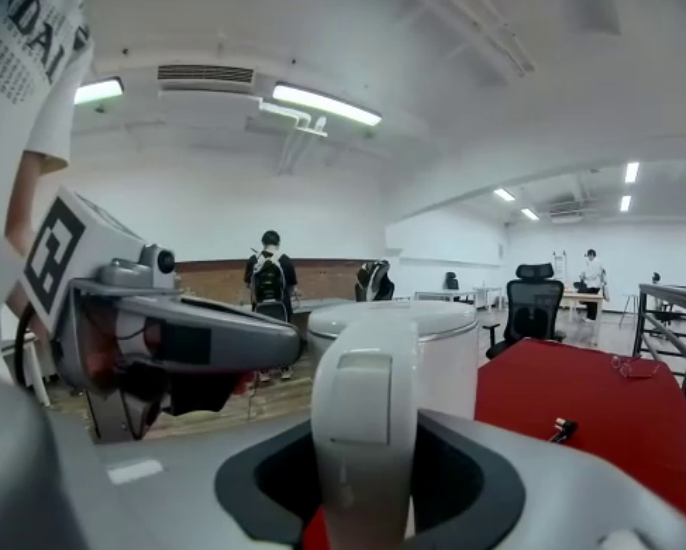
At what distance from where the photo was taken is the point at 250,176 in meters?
2.792

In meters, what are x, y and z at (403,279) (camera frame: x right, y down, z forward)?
(1.135, 0.080, 3.874)

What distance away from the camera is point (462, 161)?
7.187 ft

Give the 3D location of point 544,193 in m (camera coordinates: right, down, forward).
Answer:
(4.385, -2.012, 3.422)

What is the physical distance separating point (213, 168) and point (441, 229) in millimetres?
4153

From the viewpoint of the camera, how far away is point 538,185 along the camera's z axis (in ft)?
10.587

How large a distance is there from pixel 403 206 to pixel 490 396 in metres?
3.164

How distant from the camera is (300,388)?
1769 millimetres

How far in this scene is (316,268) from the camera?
10.664ft

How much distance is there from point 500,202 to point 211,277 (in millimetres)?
5705

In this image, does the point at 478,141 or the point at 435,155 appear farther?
the point at 435,155

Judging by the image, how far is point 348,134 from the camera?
2.693 metres

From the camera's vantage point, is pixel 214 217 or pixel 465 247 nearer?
pixel 214 217

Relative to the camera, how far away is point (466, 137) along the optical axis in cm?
209.3

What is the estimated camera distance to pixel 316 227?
10.421ft

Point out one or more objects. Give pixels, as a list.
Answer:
- upright handle [365, 426]

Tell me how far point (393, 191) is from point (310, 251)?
166.7 centimetres

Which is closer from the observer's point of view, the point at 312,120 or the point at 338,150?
the point at 312,120
